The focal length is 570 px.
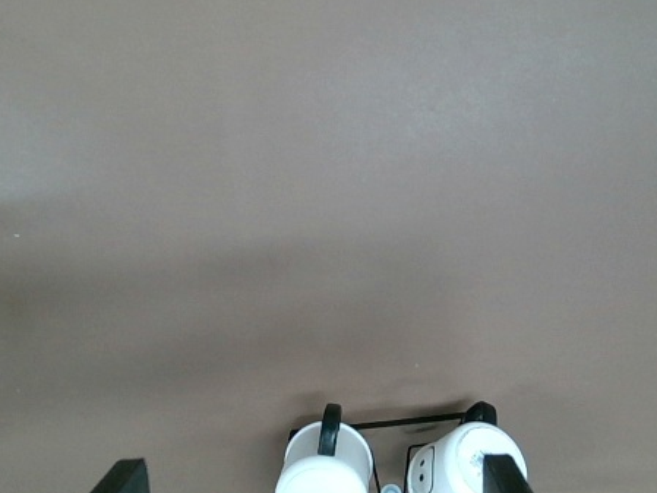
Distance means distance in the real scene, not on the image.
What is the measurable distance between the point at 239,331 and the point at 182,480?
0.202 metres

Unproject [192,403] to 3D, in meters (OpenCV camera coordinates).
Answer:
(-0.159, 0.184, 0.667)

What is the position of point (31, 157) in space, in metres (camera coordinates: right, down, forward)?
(-0.327, -0.098, 0.640)

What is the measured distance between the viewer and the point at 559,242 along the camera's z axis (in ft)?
2.003

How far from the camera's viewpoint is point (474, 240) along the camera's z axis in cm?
61.7

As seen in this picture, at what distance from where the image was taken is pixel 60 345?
669 mm

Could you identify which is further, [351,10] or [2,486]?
[2,486]

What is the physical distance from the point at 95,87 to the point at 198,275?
9.10 inches

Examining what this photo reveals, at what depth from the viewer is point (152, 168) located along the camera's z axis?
0.632 m

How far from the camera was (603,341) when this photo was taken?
0.622m

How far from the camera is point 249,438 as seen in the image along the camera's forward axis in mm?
669

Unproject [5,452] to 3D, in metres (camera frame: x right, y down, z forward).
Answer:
(-0.391, 0.250, 0.693)

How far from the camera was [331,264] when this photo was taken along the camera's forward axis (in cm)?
63.3

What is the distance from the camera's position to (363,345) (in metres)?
0.643

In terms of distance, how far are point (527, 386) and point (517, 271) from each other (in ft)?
0.447

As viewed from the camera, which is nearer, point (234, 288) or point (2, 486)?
point (234, 288)

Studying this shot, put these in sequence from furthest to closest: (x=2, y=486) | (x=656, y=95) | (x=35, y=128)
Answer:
(x=2, y=486) > (x=35, y=128) > (x=656, y=95)

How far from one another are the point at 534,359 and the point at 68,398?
54.8 cm

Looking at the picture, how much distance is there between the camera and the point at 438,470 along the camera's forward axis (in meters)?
0.518

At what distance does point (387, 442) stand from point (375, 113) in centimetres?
37.6

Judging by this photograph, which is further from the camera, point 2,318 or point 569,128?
point 2,318

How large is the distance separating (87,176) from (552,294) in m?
0.533

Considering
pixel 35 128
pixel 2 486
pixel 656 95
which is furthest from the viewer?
pixel 2 486
